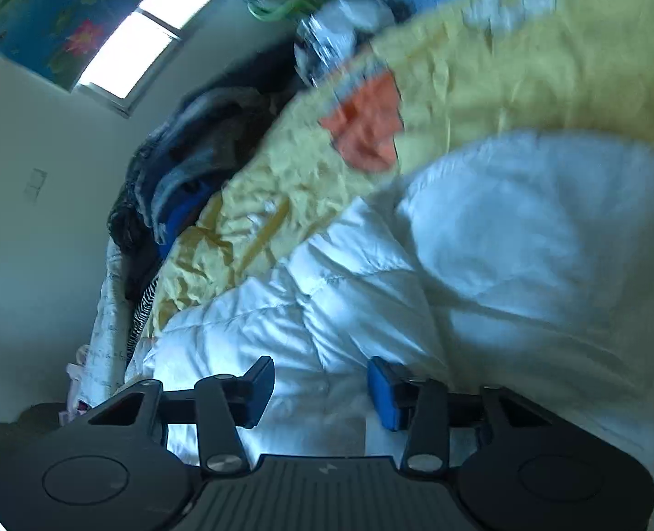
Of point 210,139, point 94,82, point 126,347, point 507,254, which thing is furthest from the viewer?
point 94,82

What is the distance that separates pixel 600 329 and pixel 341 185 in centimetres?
20.3

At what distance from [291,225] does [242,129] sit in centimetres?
28.4

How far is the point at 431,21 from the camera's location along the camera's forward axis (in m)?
0.267

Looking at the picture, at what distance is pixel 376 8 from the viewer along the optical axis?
0.390 metres

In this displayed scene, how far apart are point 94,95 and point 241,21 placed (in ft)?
3.151

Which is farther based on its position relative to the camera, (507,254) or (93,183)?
(93,183)

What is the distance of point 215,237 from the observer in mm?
411

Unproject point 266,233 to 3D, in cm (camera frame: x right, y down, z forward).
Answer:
(-5.6, -3.0, 31.3)

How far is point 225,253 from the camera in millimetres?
370

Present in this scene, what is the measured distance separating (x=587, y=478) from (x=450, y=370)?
0.079 metres

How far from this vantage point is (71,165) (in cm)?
142.0

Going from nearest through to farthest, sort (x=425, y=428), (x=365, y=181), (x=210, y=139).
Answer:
(x=425, y=428) < (x=365, y=181) < (x=210, y=139)

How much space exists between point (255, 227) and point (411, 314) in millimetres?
235

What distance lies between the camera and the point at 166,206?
1.573 ft

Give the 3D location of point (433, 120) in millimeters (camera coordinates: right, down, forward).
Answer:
(70, -96, 203)

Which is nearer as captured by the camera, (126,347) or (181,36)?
(126,347)

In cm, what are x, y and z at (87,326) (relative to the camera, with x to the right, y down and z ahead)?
(-142.8, 34.4, 164.3)

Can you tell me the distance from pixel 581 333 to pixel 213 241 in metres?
0.394

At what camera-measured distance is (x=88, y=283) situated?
161.1 centimetres

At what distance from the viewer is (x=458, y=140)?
0.178 metres

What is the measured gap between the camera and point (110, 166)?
60.95 inches
